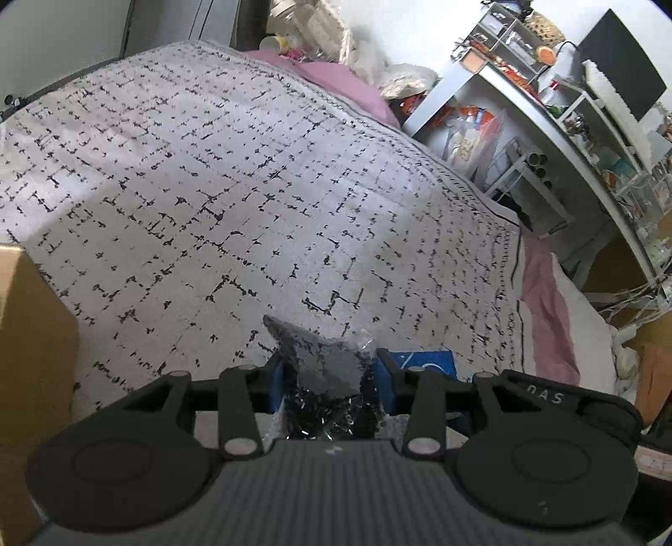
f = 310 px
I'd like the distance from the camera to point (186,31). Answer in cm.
85.0
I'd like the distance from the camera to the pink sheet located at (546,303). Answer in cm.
42.2
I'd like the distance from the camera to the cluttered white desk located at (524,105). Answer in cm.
43.3
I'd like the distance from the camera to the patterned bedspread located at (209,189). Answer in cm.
26.4
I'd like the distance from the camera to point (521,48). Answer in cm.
53.8
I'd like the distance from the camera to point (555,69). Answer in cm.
59.4
